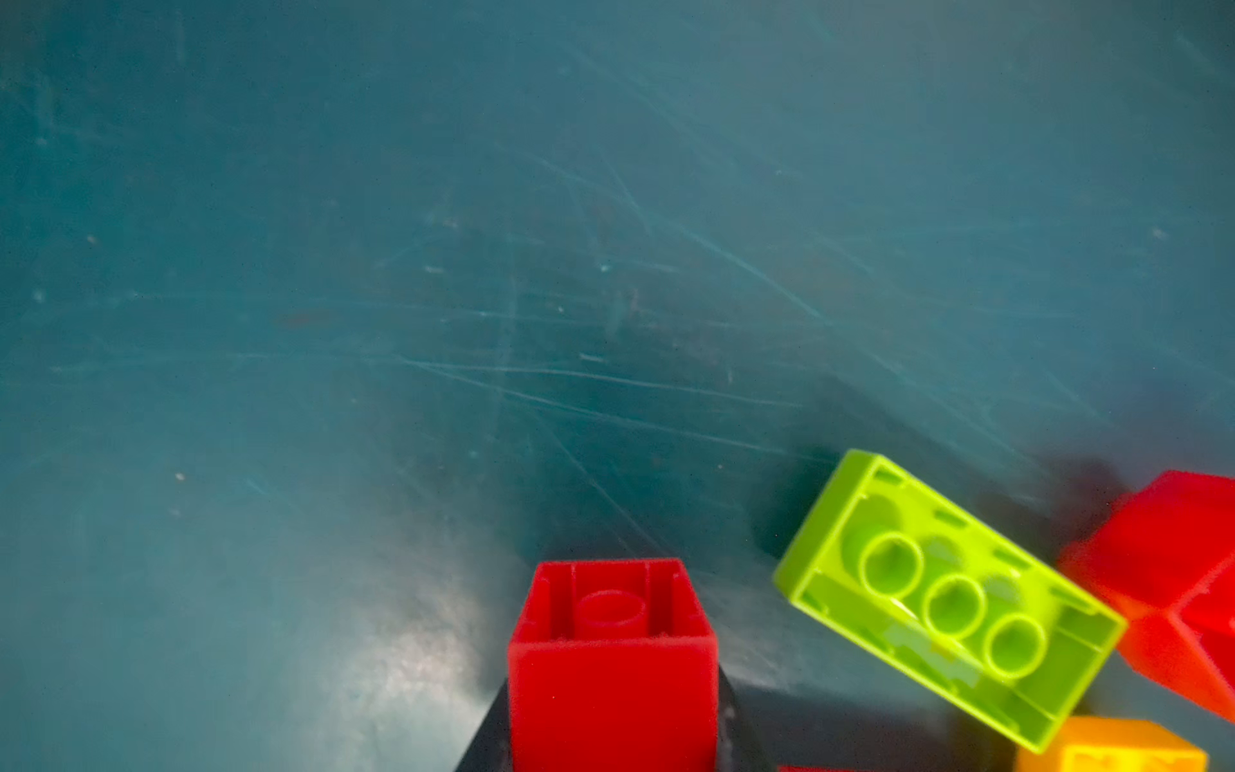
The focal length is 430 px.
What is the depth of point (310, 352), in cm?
9.1
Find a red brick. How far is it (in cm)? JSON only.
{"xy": [612, 655], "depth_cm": 6.6}
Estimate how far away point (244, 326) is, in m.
0.090
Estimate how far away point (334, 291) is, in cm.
9.0
